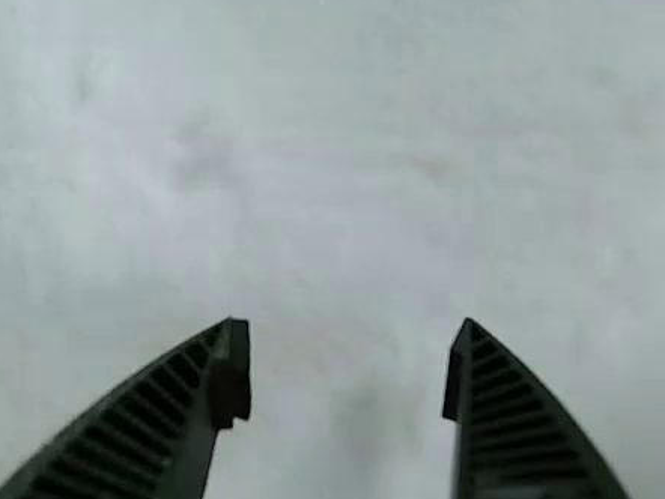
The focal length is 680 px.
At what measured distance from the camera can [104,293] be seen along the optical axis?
5.89 inches

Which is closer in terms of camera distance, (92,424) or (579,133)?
(92,424)

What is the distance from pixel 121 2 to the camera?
0.157 metres

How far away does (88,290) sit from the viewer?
0.150m

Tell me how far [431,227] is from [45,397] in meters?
0.093

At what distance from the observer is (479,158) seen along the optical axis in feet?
0.491

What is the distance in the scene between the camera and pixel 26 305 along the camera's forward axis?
0.150 meters

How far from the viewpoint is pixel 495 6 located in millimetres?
153

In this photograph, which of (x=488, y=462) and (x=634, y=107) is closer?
(x=488, y=462)

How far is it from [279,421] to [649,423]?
0.075 metres

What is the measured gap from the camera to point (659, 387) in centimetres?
14.3

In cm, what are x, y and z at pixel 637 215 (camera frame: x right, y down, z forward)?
(6.3, -0.7, 14.7)

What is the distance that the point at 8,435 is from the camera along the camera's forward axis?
0.146 meters

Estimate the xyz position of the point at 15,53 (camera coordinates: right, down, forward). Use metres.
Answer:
(-0.075, -0.047, 0.157)

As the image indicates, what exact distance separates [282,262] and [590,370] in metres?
0.067

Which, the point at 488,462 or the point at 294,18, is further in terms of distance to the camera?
the point at 294,18

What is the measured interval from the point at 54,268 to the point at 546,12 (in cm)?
12.3

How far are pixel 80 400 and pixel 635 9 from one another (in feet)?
0.486

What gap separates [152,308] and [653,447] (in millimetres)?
107

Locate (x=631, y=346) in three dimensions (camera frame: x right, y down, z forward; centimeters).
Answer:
(6.1, 2.0, 14.4)

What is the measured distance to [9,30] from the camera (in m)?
0.157
